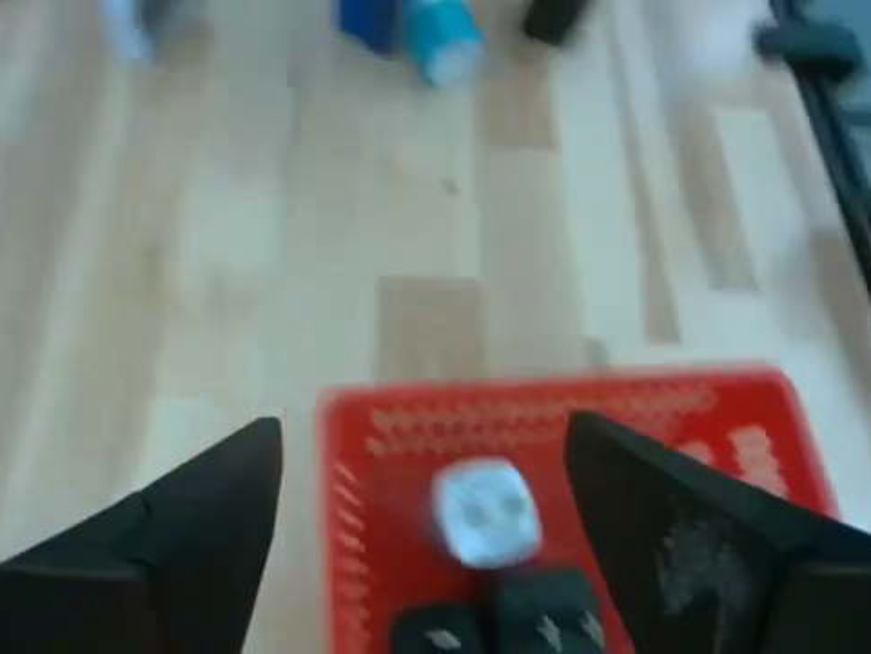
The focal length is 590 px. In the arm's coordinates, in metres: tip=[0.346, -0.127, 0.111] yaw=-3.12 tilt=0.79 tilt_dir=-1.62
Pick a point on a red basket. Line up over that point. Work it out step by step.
Red basket: pixel (723, 416)
Going straight down, the gripper lands at: (384, 522)
Error right in the picture ≈ 0.117 m
Error up in the picture ≈ 0.032 m
Picture right, in the arm's axes = (cos(yaw), sin(yaw)) = (cos(-3.12), sin(-3.12)) = (-1.000, -0.022)
Picture up, in the arm's axes = (-sin(yaw), cos(yaw)) = (0.022, -1.000)
Move = error right × picture right + error up × picture up = 0.117 × (-1.000, -0.022) + 0.032 × (0.022, -1.000) = (-0.116, -0.035) m
Target = tip + move = (0.346, -0.127) + (-0.116, -0.035) = (0.230, -0.162) m
Distance to move = √((-0.116)² + (-0.035)²) = 0.121 m
Already lined up (within 0.02 m)? 0.121 ≥ 0.02, so no
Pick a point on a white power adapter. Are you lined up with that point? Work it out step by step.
White power adapter: pixel (485, 502)
Going straight down, the gripper lands at: (384, 522)
Error right in the picture ≈ 0.029 m
Error up in the picture ≈ 0.001 m
Picture right, in the arm's axes = (cos(yaw), sin(yaw)) = (cos(-3.12), sin(-3.12)) = (-1.000, -0.022)
Picture up, in the arm's axes = (-sin(yaw), cos(yaw)) = (0.022, -1.000)
Move = error right × picture right + error up × picture up = 0.029 × (-1.000, -0.022) + 0.001 × (0.022, -1.000) = (-0.029, -0.002) m
Target = tip + move = (0.346, -0.127) + (-0.029, -0.002) = (0.317, -0.129) m
Distance to move = √((-0.029)² + (-0.002)²) = 0.029 m
Lined up (within 0.02 m)? 0.029 ≥ 0.02, so no
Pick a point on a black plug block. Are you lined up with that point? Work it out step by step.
Black plug block: pixel (545, 600)
Going straight down, the gripper lands at: (384, 522)
Error right in the picture ≈ 0.045 m
Error up in the picture ≈ -0.027 m
Picture right, in the arm's axes = (cos(yaw), sin(yaw)) = (cos(-3.12), sin(-3.12)) = (-1.000, -0.022)
Picture up, in the arm's axes = (-sin(yaw), cos(yaw)) = (0.022, -1.000)
Move = error right × picture right + error up × picture up = 0.045 × (-1.000, -0.022) + (-0.027) × (0.022, -1.000) = (-0.046, 0.026) m
Target = tip + move = (0.346, -0.127) + (-0.046, 0.026) = (0.300, -0.101) m
Distance to move = √((-0.046)² + 0.026²) = 0.053 m
Lined up (within 0.02 m)? 0.053 ≥ 0.02, so no
